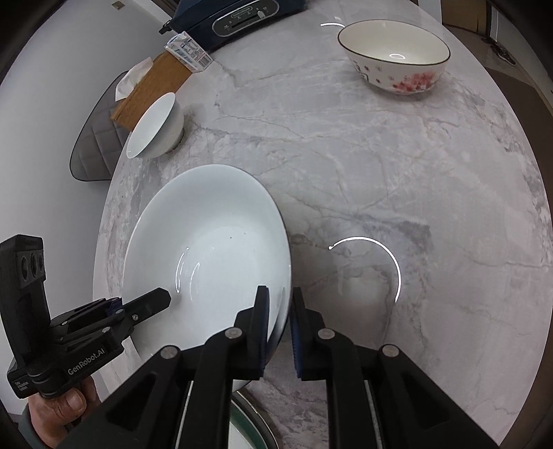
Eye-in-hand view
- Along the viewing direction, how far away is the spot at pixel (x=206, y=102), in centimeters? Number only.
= 27.4
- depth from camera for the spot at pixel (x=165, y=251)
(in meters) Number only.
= 0.173
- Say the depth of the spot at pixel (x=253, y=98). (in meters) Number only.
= 0.229
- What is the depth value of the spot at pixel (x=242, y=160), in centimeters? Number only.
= 21.2
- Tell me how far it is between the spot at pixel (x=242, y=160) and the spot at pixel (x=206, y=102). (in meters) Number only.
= 0.168
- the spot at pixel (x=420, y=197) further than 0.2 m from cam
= no
